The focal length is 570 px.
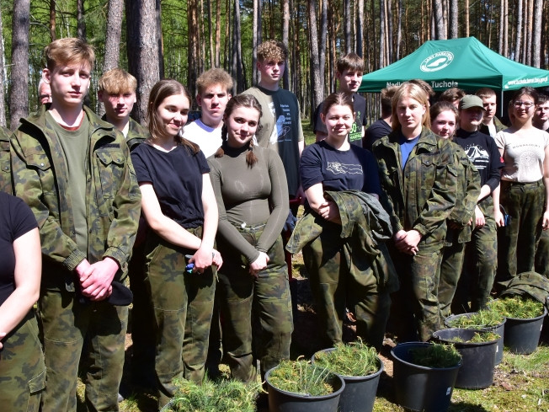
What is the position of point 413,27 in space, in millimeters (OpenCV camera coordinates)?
(9877, -12764, 41382)

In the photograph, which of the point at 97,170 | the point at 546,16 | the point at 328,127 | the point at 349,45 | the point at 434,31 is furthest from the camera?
the point at 546,16

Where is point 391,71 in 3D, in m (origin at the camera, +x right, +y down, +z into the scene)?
(2.86, -3.29, 14.07)

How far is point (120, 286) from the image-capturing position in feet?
9.72

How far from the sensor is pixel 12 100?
33.6ft

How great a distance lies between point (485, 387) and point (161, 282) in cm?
268

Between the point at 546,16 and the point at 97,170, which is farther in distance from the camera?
the point at 546,16

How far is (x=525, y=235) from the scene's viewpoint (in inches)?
227

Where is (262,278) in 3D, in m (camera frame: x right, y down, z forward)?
(-0.08, 0.47, 3.69)

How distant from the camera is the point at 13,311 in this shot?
238 cm

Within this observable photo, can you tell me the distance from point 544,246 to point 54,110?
5.05 metres

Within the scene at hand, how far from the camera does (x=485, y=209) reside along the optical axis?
5.30 meters

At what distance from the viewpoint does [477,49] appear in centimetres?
1276

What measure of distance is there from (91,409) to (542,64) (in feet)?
150

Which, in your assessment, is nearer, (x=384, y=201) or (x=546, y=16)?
(x=384, y=201)

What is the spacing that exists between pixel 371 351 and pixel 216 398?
1.21 metres

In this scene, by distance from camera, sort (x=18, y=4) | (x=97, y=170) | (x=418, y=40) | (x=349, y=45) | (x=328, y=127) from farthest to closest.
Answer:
(x=418, y=40), (x=349, y=45), (x=18, y=4), (x=328, y=127), (x=97, y=170)

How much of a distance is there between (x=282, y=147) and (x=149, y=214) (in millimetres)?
1760

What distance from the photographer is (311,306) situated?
240 inches

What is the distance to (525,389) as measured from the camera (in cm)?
437

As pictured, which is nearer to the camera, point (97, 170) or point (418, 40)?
point (97, 170)

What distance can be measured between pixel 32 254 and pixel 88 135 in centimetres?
81

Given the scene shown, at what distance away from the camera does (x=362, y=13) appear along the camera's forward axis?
25663 mm
